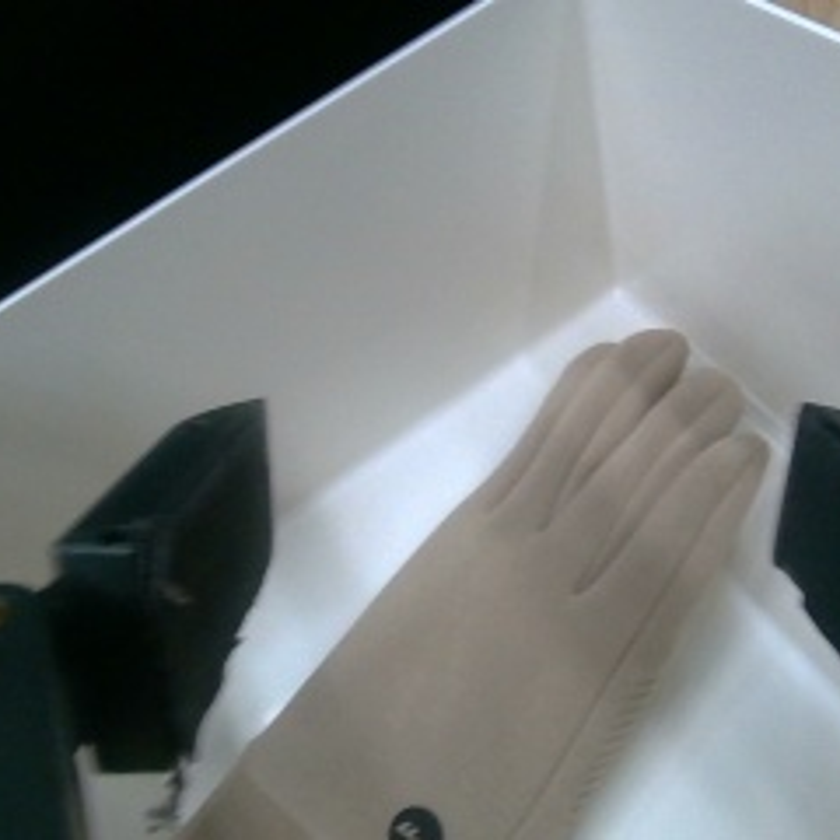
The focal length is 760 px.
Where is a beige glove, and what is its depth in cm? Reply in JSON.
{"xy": [449, 733], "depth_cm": 21.4}
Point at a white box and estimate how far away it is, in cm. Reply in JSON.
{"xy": [607, 166], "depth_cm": 26.1}
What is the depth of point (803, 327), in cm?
21.8
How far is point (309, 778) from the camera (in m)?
0.220
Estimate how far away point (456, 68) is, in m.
0.212
